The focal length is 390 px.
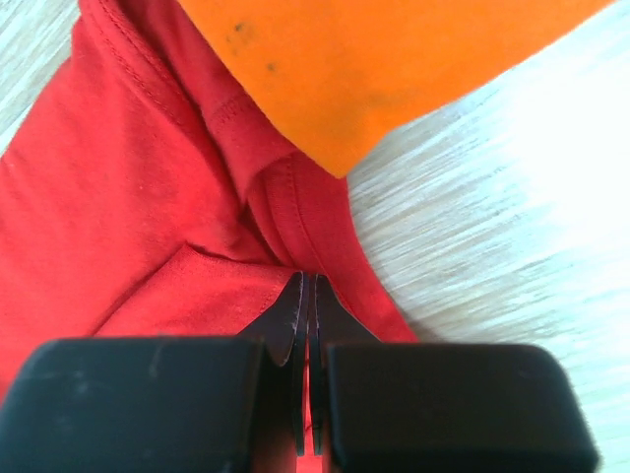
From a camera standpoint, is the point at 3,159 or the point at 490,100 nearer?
the point at 490,100

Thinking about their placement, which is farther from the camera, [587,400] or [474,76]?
[587,400]

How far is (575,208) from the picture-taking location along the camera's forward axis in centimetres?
12.5

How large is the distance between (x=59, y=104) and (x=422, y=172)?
128 mm

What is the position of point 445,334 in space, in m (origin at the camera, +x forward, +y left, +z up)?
(0.156, -0.052, -0.040)

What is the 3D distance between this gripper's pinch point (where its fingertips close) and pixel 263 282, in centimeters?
1.8

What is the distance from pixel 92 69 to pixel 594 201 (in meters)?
0.168

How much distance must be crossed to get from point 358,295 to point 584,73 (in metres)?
0.101

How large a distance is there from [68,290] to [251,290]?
0.091 meters

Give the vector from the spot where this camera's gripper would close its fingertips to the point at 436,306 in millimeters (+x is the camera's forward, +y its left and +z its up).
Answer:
(2, -50, -10)

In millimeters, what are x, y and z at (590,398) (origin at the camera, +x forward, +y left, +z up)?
(157, -113, -67)

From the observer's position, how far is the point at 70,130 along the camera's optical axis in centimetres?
13.8

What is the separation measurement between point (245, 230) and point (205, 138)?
0.037 metres

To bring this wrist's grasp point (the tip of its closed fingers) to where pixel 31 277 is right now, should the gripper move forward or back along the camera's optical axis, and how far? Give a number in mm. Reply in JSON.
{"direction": "forward", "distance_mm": 29}

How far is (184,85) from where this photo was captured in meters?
0.122

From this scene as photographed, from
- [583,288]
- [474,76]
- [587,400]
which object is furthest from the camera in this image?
[587,400]

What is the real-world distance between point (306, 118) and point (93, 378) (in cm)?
8.3

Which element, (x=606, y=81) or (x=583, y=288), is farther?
(x=583, y=288)

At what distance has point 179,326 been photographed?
170mm

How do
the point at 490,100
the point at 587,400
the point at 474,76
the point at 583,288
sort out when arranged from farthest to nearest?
the point at 587,400 → the point at 583,288 → the point at 490,100 → the point at 474,76

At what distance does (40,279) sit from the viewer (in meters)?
0.178

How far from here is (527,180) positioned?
124 millimetres

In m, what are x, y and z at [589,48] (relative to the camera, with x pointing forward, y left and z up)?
(0.105, -0.075, 0.052)

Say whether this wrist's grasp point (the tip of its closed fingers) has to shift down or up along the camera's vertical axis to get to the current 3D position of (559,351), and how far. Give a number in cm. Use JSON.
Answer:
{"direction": "down", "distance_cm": 2.7}

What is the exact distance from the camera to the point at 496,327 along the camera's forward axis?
15.0 centimetres

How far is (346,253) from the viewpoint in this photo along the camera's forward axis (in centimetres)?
14.5

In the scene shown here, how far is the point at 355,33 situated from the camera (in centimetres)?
8.6
